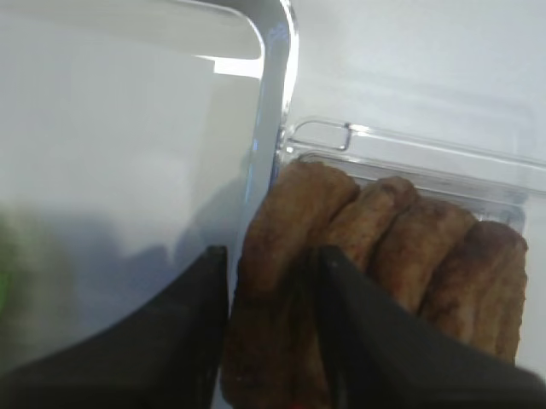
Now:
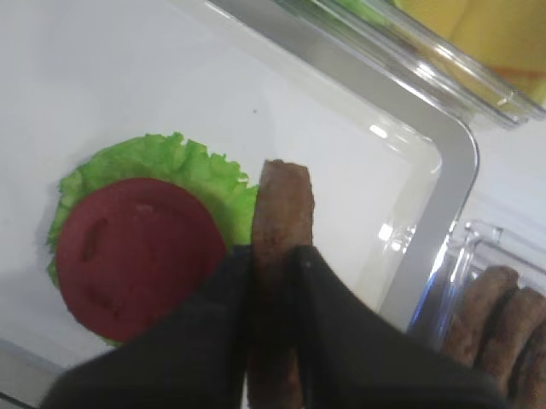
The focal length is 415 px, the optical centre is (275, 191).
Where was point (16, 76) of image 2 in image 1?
out of view
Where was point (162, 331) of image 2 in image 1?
on the gripper
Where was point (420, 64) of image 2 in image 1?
out of view
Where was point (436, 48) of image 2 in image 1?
out of view
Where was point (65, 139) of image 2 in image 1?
out of view
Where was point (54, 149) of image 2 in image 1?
out of view
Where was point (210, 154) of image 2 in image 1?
out of view
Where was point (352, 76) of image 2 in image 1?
out of view
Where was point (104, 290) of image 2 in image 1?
out of view
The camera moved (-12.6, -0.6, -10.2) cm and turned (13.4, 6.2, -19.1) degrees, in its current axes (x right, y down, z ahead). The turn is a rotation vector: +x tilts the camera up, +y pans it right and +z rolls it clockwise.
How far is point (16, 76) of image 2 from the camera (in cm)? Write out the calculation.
In image 1: out of view, so can't triangulate
Depth: about 23.8 cm
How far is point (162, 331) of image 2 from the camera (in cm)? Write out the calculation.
In image 1: it moves with the camera, so can't triangulate
Depth: about 7.2 cm
